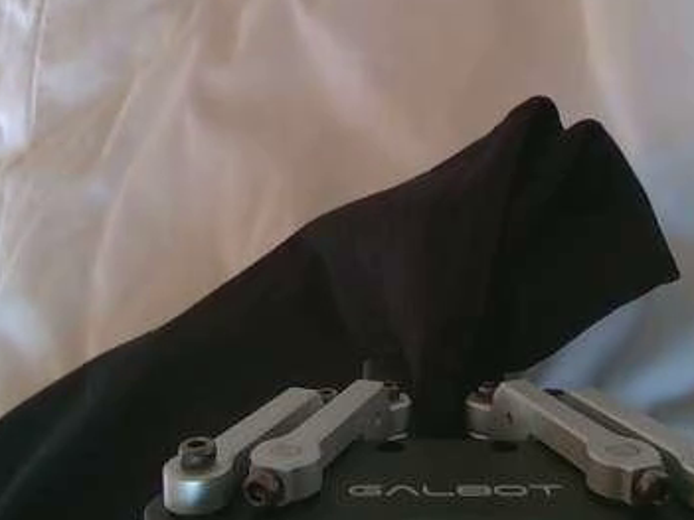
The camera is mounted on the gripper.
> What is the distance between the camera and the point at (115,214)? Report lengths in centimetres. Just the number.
43.7
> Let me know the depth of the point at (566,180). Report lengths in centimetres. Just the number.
21.1
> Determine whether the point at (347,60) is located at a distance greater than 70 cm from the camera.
nope
